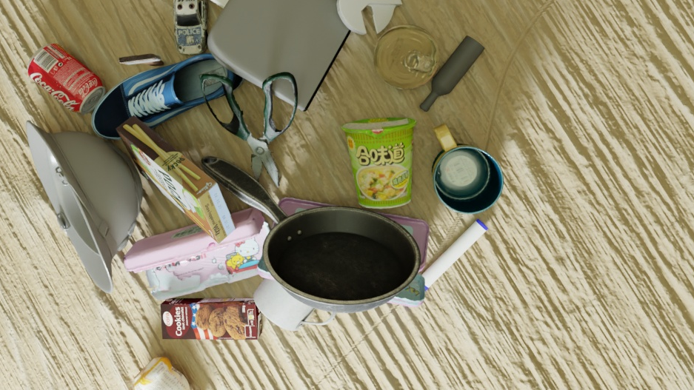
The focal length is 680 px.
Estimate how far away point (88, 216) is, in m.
0.900
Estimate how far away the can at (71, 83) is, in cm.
99.7
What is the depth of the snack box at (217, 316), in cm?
98.2
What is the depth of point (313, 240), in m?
0.845
